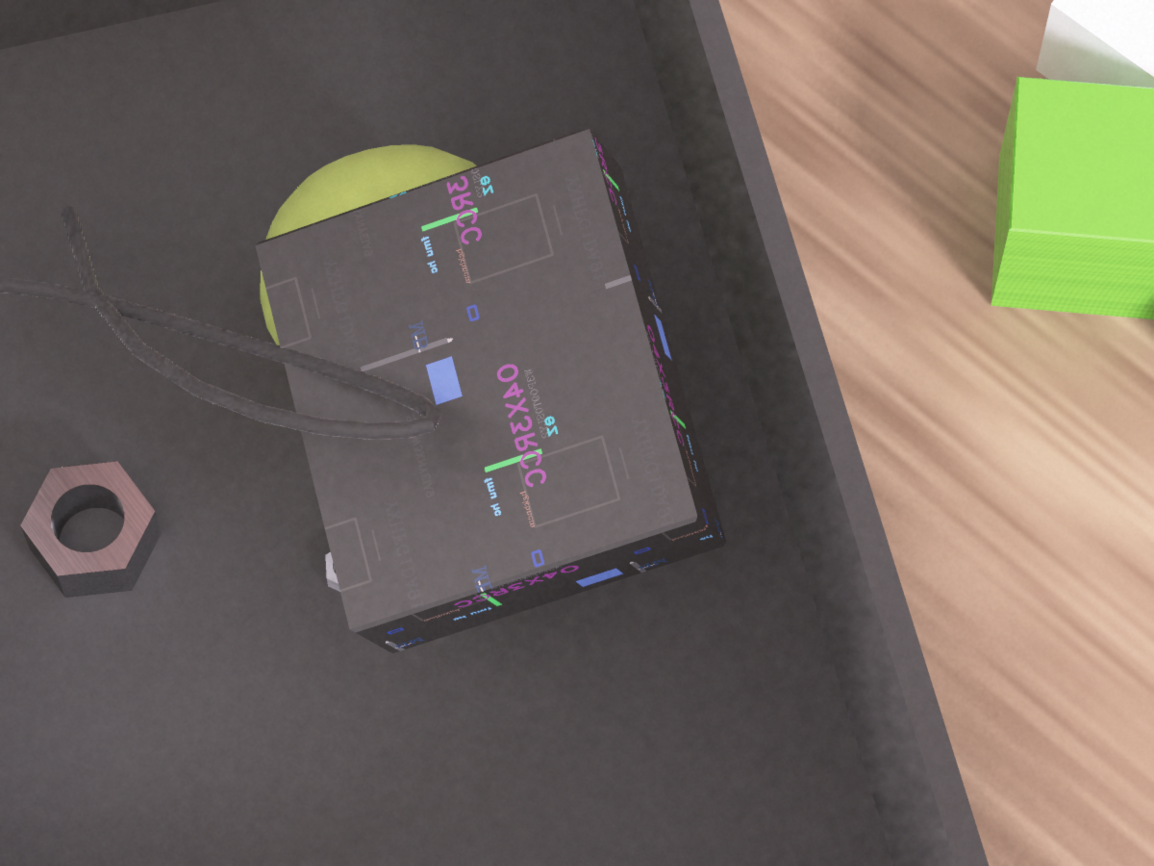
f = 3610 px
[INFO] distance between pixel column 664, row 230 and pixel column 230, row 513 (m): 0.121
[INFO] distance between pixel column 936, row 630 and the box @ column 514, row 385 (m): 0.131
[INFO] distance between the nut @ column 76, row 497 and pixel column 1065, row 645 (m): 0.222
